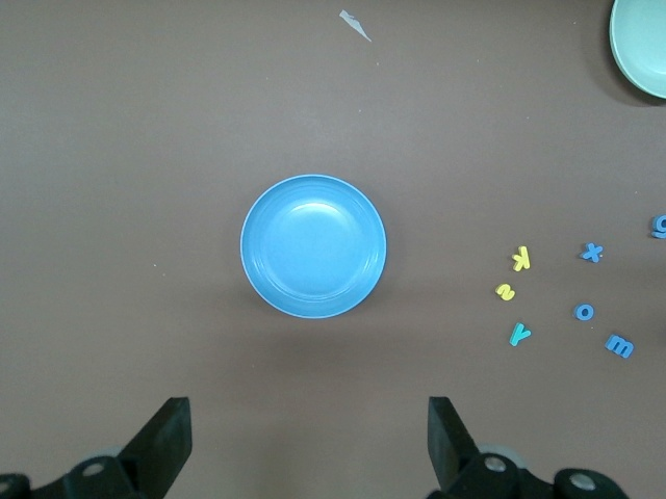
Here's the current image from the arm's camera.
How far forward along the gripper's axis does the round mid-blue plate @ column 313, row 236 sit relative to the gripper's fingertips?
404 mm

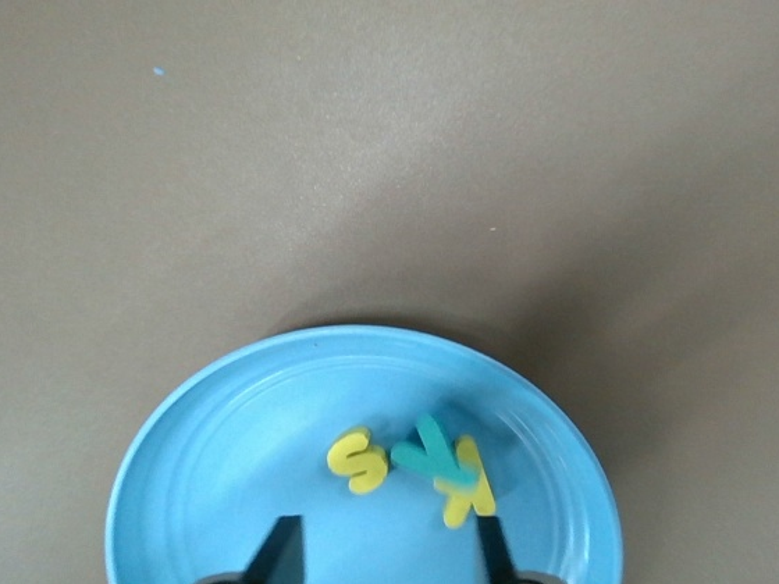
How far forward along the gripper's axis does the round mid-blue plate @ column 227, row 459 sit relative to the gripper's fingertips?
52 mm

